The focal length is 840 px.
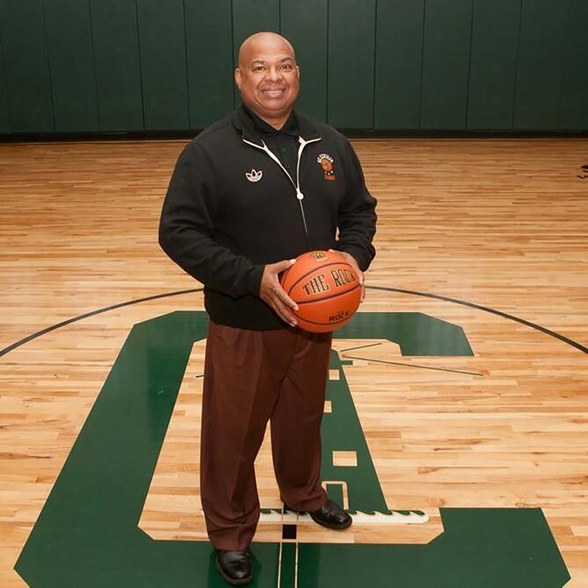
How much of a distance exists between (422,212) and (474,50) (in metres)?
5.37

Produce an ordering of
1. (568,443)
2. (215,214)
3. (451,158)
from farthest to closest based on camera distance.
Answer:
(451,158) → (568,443) → (215,214)

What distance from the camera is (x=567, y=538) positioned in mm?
3010

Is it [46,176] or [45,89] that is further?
[45,89]

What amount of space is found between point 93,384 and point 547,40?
10.4 m

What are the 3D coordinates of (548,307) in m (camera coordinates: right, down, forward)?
(1.66, 0.09, 5.46)

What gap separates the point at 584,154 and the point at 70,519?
33.2 ft

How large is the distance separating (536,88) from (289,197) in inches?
441

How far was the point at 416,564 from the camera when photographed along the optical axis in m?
2.88

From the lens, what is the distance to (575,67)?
496 inches

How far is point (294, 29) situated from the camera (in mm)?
12664

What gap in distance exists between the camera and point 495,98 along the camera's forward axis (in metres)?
12.8

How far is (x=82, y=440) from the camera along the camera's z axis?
3750 millimetres

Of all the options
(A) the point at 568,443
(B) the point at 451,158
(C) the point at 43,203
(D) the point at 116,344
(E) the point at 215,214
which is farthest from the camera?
(B) the point at 451,158

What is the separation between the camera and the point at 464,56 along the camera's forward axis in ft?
41.5

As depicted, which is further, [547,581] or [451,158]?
[451,158]

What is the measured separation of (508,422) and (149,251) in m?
3.80

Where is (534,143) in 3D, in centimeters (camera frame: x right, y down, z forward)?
(362, -227, 1257)

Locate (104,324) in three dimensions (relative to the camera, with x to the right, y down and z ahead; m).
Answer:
(-1.17, 0.19, 5.16)

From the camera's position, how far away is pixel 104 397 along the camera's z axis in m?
4.17

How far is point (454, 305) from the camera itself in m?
5.48

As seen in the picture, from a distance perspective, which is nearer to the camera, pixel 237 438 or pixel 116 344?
pixel 237 438

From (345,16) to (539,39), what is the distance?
2.94 m
